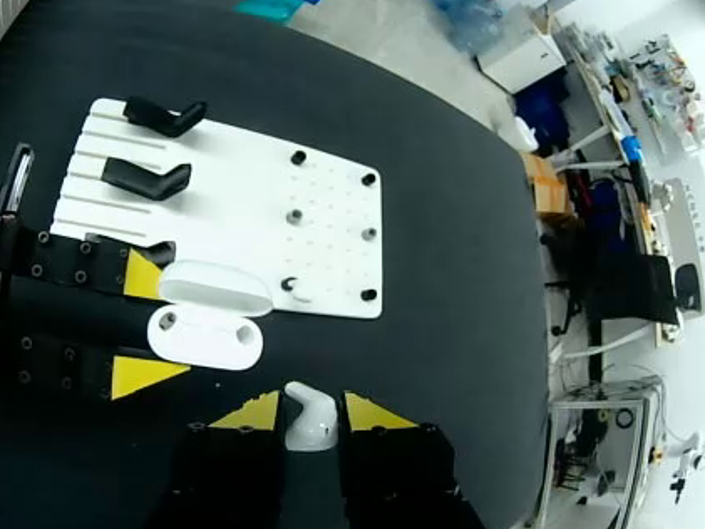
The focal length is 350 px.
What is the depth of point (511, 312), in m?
0.46
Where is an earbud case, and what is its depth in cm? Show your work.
Pixel: (203, 332)
Edge pixels: (166, 305), (259, 328)
Size in the image = sqrt((259 - 166)**2 + (328 - 305)**2) = 96 px
True size ~ 4.1 cm
Depth = focal length * true size / size in the image = 350 * 4.1 / 96 = 14.9 cm
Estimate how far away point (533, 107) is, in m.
2.23
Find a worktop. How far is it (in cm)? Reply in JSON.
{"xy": [441, 293], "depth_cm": 39.1}
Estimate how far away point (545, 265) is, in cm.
195.4
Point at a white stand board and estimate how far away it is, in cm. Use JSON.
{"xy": [324, 218], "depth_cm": 32.8}
